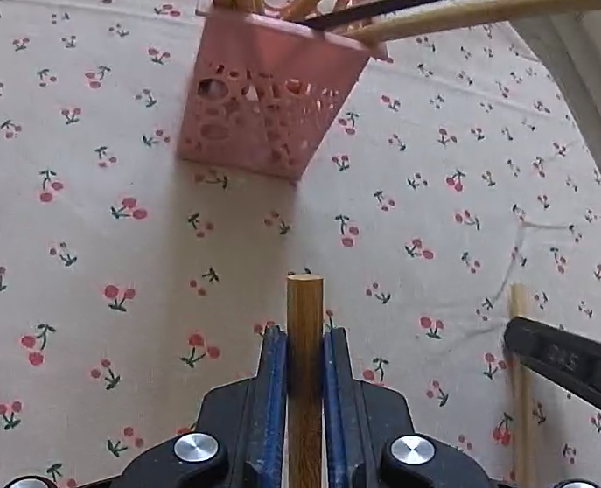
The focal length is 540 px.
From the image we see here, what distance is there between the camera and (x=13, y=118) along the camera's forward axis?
247 millimetres

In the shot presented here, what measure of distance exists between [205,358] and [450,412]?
120 mm

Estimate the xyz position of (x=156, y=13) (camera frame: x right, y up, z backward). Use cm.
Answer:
(-9.4, 14.8, -31.7)

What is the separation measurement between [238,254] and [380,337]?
79 mm

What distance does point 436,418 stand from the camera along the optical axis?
0.793ft

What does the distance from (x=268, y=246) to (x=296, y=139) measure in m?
0.05

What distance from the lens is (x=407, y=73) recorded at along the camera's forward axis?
0.36 m

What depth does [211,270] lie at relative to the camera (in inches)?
9.66

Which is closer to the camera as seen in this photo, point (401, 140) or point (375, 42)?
point (375, 42)

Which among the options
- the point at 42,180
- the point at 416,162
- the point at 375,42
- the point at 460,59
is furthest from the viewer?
the point at 460,59

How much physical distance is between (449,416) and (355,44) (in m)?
0.17

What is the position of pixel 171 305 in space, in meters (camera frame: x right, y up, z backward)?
(-0.056, -0.027, -0.231)

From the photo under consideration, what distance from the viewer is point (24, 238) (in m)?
0.22

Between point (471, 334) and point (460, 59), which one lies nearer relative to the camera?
point (471, 334)

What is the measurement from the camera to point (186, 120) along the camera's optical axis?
9.61 inches

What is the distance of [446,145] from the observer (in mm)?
340

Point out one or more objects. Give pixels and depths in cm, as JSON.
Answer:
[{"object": "pink basket", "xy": [274, 98], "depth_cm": 23.0}, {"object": "pale stick", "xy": [520, 395], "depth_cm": 26.3}]

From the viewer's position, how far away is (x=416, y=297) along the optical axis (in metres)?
0.27
